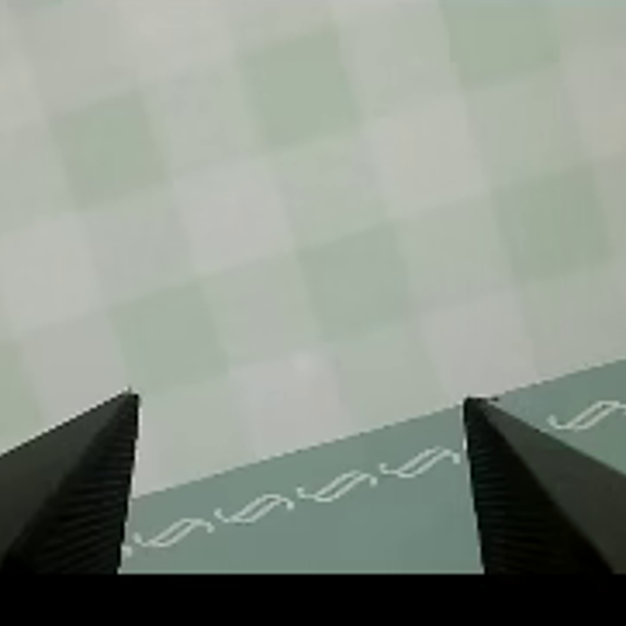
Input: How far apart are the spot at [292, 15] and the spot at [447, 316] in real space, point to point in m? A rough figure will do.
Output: Straight line: 0.13 m.
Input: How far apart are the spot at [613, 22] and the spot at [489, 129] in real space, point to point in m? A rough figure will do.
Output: I get 0.06 m.
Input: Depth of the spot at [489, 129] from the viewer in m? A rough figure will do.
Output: Its depth is about 0.32 m.
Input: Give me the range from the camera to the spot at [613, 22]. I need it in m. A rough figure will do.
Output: The spot at [613, 22] sits about 0.31 m away.
